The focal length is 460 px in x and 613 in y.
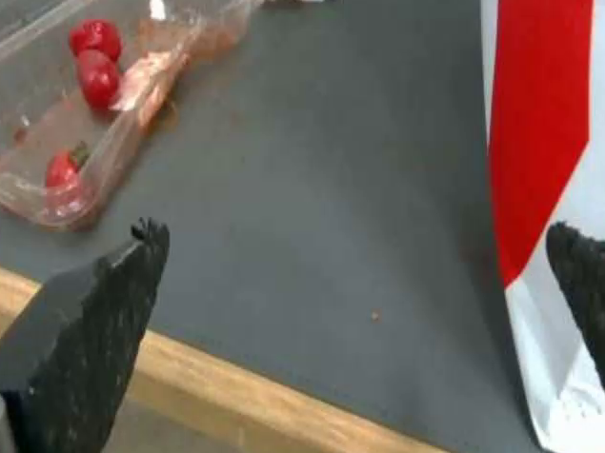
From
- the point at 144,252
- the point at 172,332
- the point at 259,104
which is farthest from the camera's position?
the point at 259,104

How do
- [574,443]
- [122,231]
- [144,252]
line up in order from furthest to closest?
[122,231]
[574,443]
[144,252]

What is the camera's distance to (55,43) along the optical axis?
0.287m

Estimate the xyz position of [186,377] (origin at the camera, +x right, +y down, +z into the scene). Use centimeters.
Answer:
(-4.5, 4.5, 18.3)

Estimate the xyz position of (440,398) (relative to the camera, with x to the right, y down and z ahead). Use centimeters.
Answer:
(5.4, 5.0, 17.5)

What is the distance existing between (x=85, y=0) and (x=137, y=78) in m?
0.060

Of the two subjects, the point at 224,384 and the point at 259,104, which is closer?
the point at 224,384

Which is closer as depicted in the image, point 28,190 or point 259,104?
point 28,190

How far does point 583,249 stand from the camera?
0.350 ft

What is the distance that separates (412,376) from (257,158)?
12.9 centimetres

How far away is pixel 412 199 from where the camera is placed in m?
0.242

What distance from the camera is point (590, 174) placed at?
0.136 metres

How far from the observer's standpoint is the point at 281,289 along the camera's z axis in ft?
0.675

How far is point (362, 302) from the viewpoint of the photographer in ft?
0.663

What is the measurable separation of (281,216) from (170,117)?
0.097 meters

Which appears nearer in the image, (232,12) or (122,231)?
(122,231)

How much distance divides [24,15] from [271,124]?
0.215 meters

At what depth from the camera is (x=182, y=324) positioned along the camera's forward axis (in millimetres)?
195

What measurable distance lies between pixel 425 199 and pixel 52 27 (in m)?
0.232

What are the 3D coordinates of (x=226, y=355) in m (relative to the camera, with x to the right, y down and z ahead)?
(-0.030, 0.039, 0.186)

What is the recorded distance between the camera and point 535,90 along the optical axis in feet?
0.504

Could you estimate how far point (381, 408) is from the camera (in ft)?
0.568

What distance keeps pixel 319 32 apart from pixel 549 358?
25.3cm
